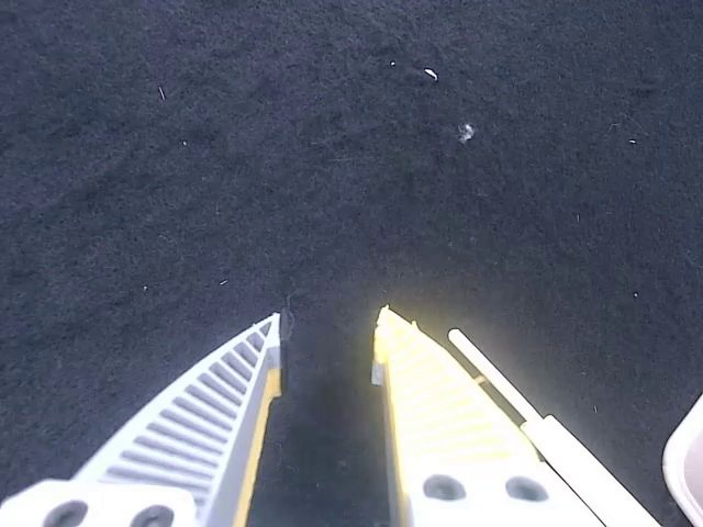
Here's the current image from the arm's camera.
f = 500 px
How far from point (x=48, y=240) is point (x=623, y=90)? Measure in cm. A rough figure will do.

Roughly 28 cm in a straight line.

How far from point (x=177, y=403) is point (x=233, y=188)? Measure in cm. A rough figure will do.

Roughly 11 cm in a straight line.

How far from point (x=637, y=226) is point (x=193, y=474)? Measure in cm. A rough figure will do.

Roughly 24 cm in a straight line.

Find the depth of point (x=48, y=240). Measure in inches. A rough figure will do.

Roughly 7 in.

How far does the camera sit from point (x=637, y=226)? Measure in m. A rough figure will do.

Depth: 0.25 m.

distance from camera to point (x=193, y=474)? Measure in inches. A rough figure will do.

The camera is 3 in from point (x=193, y=474).

